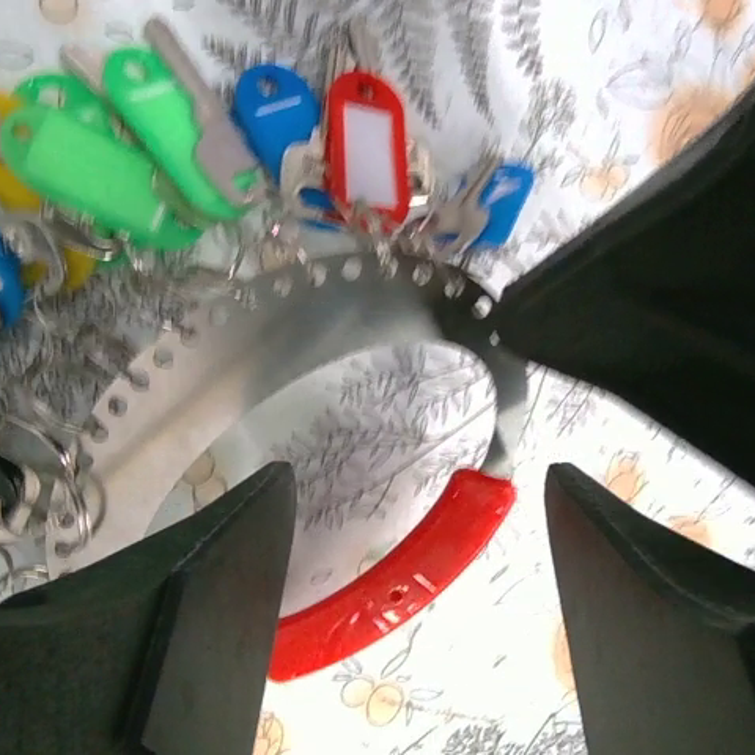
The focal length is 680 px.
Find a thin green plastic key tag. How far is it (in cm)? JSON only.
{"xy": [74, 164], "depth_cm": 15.7}
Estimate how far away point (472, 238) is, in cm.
20.3
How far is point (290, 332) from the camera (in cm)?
14.9
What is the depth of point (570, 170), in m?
0.218
